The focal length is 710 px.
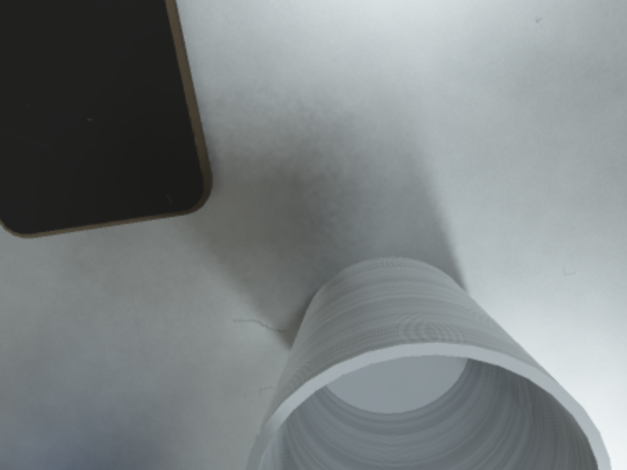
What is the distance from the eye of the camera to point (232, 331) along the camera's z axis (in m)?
0.25

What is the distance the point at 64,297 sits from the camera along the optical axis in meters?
0.25

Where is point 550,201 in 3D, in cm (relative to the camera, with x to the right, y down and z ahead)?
(7.7, -1.1, 23.4)

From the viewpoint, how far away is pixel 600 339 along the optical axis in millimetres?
251

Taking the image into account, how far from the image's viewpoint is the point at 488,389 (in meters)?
0.23

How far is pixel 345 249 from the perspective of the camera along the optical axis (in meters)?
0.24

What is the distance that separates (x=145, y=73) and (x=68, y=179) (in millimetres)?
43

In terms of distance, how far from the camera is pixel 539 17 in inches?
8.46

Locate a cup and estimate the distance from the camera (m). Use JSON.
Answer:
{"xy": [426, 443], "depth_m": 0.241}

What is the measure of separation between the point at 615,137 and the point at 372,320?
0.356ft

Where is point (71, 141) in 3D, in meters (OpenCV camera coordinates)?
(-0.076, -0.029, 0.219)

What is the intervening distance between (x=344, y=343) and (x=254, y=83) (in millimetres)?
94

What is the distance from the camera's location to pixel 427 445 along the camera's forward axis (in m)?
0.24

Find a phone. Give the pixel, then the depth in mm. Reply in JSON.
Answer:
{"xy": [57, 26], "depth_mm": 208}

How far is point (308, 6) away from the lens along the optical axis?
0.21 m
